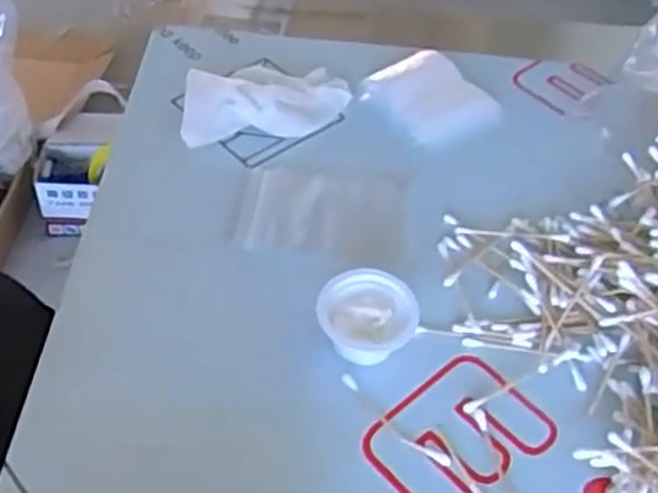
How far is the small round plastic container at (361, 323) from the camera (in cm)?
44.1
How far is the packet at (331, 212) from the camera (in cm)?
51.3
